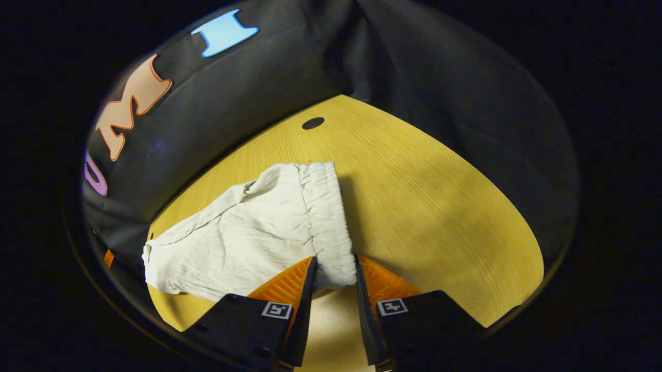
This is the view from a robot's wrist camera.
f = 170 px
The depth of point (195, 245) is 7.2 inches.
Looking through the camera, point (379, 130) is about 9.1 inches away.
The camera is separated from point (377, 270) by 3.9 inches.
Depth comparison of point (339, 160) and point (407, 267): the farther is point (339, 160).
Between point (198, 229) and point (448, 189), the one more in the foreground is point (448, 189).
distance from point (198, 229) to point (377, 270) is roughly 11.4 inches
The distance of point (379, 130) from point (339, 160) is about 3.4 inches.
